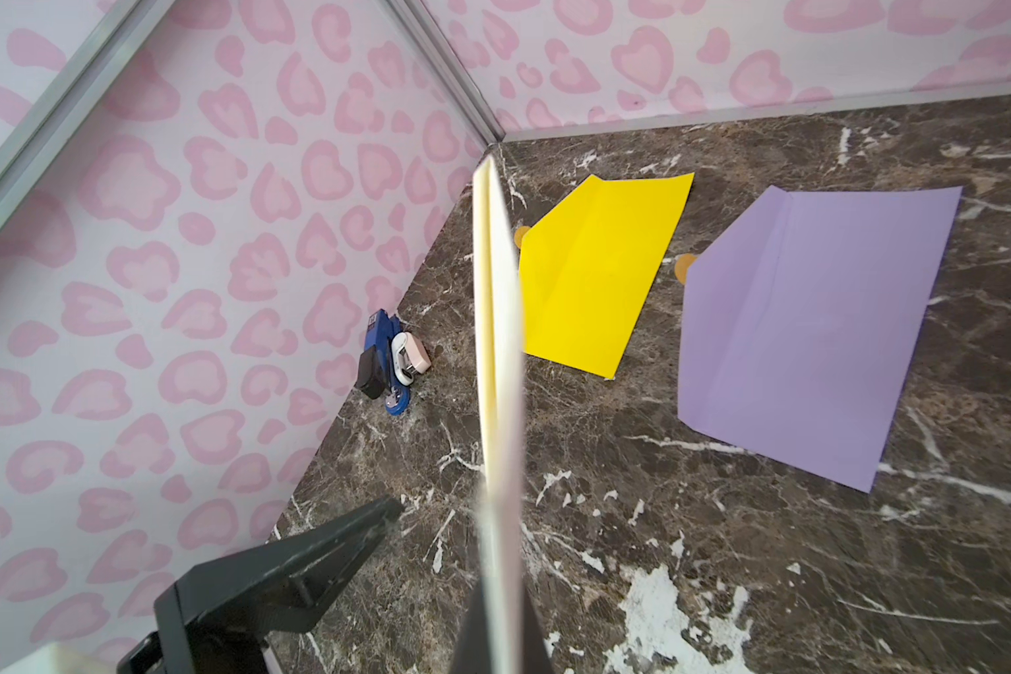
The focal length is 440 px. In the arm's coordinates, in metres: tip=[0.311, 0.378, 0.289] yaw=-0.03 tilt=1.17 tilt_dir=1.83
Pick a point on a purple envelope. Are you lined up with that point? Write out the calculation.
Purple envelope: at (810, 285)
Spot straight below the gripper: (735, 666)
Offset right in the image ≈ 0.123 m
Offset up in the image ≈ 0.233 m
Image right, in the arm's axes = (cos(yaw), sin(yaw)) = (cos(-0.03), sin(-0.03)) = (1.000, -0.030)
Image up, in the arm's axes = (-sin(yaw), cos(yaw)) = (0.030, 1.000)
Move = offset right · image right + offset up · image up = 0.123 · (1.000, -0.030) + 0.233 · (0.030, 1.000) = (0.130, 0.229) m
Target = tip + move = (0.311, 0.378) + (0.130, 0.229) = (0.441, 0.607) m
Length of the move = √(0.130² + 0.229²) = 0.263 m
Lined up (within 0.02 m)? 0.263 ≥ 0.02, so no
